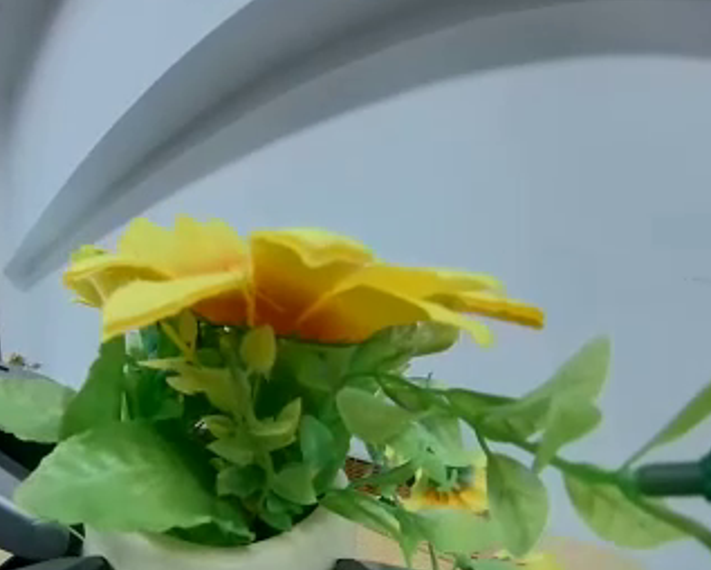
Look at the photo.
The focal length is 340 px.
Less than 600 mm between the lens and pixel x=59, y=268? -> no
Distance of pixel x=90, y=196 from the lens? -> Maybe 978 mm.
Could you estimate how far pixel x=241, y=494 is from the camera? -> 70 mm, roughly.
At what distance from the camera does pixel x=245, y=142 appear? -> Looks like 688 mm.
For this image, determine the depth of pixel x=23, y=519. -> Roughly 54 mm from the viewpoint.
